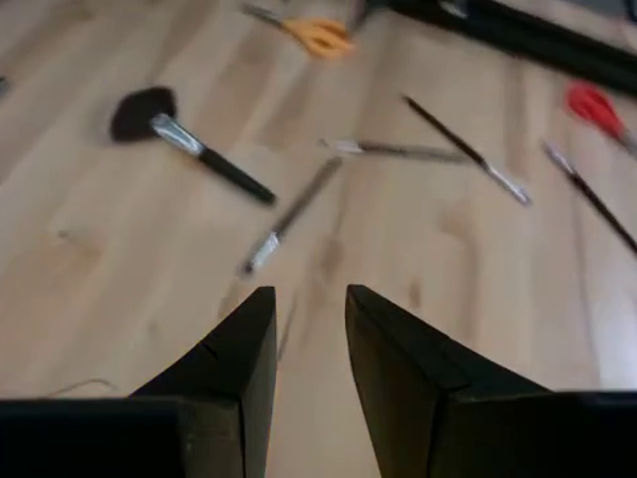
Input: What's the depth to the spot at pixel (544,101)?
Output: Approximately 20.0 inches
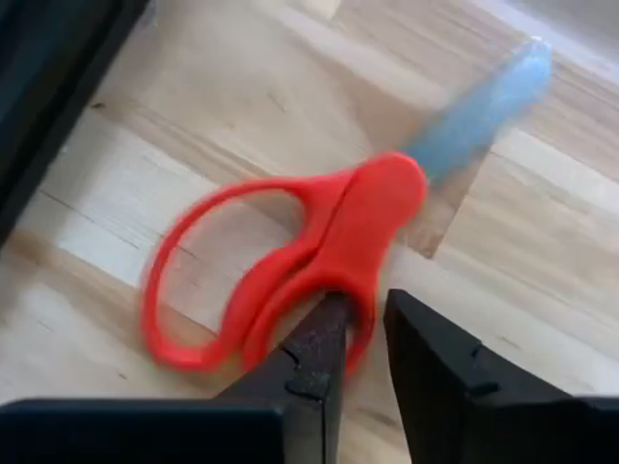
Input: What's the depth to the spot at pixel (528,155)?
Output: Approximately 4.2 inches
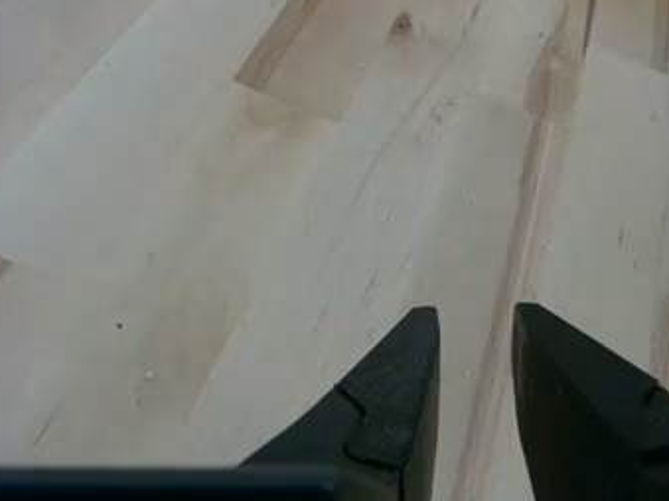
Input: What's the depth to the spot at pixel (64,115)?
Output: Approximately 8.8 inches
